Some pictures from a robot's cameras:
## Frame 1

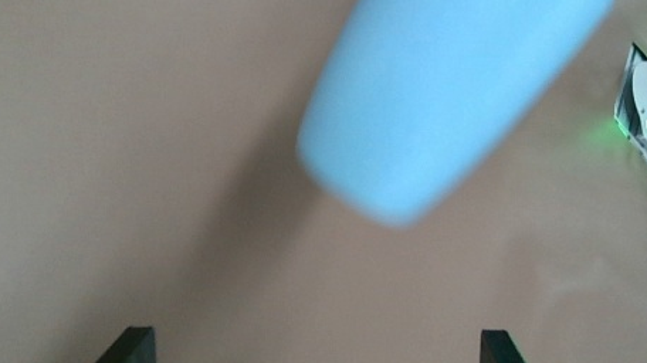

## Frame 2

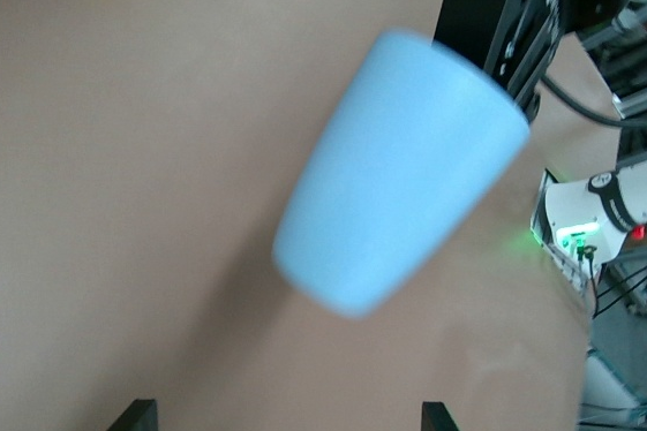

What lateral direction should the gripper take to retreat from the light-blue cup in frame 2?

left

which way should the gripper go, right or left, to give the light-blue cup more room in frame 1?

left

